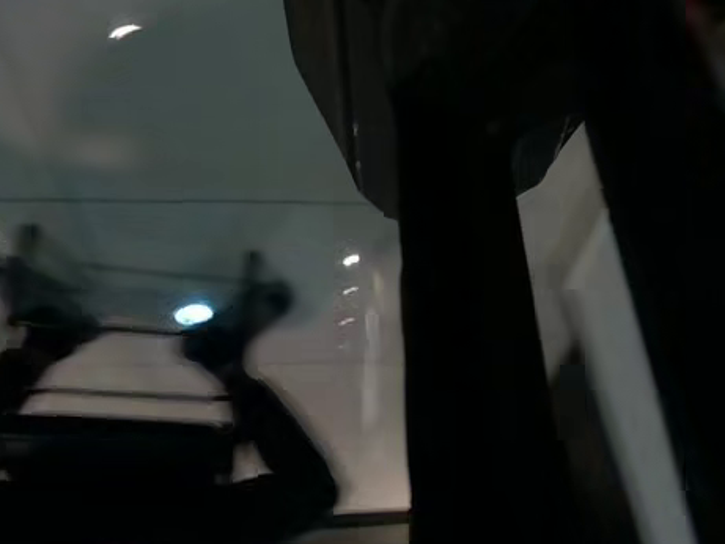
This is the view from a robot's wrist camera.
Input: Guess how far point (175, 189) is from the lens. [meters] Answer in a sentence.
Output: It's roughly 0.854 m from the lens.
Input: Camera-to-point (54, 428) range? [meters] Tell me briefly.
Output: Looks like 0.774 m.
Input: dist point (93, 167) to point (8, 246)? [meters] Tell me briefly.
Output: Straight line: 0.198 m.
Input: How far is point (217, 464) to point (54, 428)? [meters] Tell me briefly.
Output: About 0.204 m, straight-line.
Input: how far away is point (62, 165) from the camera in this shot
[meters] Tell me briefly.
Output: Depth: 0.824 m.
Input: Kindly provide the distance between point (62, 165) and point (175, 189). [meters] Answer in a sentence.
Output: My estimate is 0.143 m.
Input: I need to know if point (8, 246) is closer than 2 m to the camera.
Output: yes
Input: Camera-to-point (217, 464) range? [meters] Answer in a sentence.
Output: The depth is 0.827 m.
